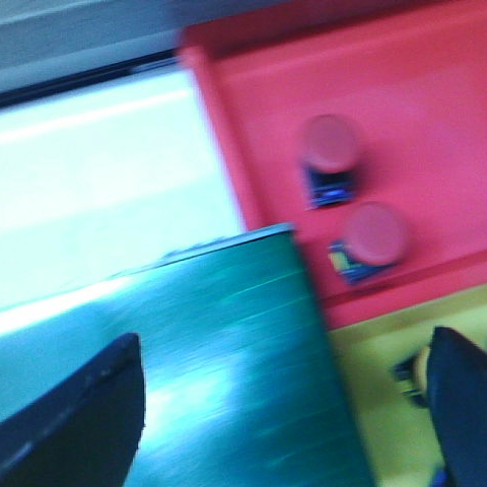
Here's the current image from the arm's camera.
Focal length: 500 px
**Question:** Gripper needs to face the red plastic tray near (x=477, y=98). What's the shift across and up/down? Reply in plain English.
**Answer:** Needs 146 mm to the right and 30 mm up to point at the red plastic tray.

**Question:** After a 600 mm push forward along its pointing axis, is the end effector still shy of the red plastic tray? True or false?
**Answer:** False.

